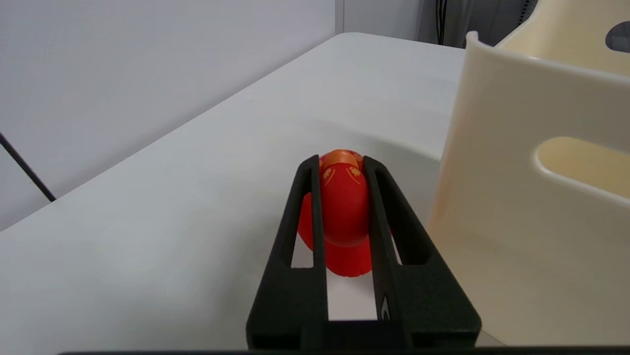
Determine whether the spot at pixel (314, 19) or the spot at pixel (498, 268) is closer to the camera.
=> The spot at pixel (498, 268)
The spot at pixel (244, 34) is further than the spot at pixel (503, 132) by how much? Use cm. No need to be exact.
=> Approx. 25 centimetres
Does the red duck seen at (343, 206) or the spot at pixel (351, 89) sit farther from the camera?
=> The spot at pixel (351, 89)
